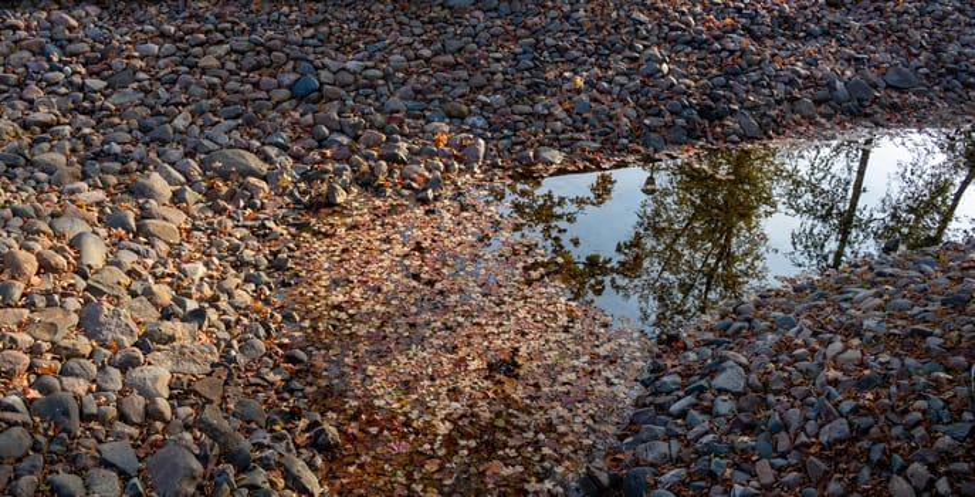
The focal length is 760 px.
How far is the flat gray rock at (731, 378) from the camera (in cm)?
635.9
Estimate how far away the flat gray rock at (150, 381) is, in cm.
608.6
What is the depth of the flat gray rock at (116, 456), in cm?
532.0
